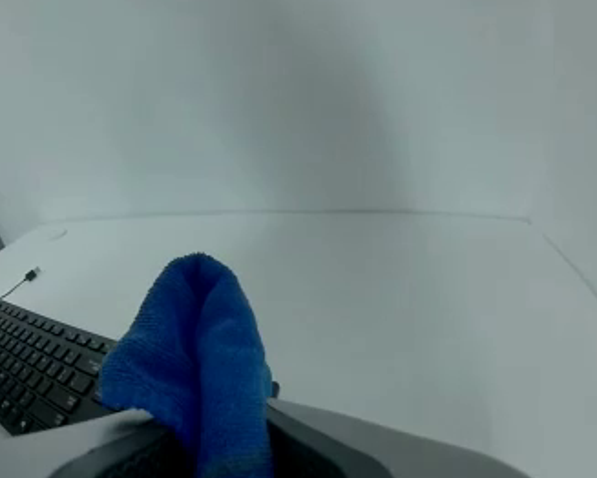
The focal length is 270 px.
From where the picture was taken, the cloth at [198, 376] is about 0.082 m away.
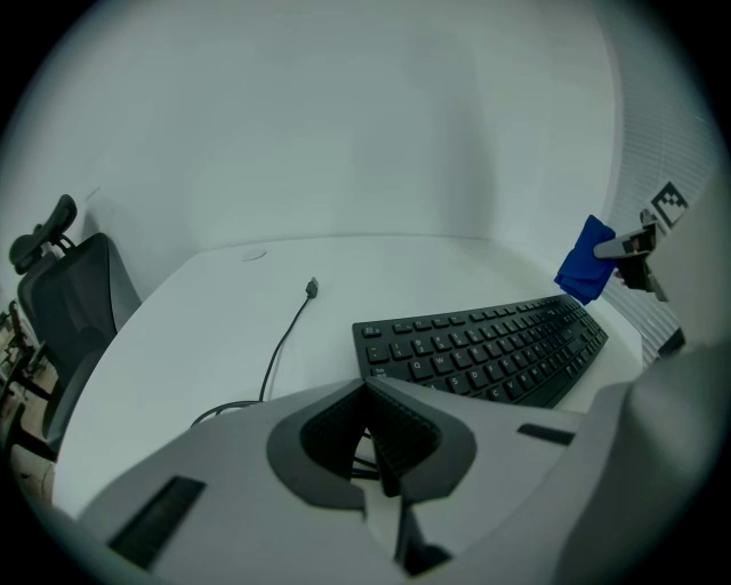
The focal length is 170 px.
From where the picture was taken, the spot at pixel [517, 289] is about 0.263 m away.
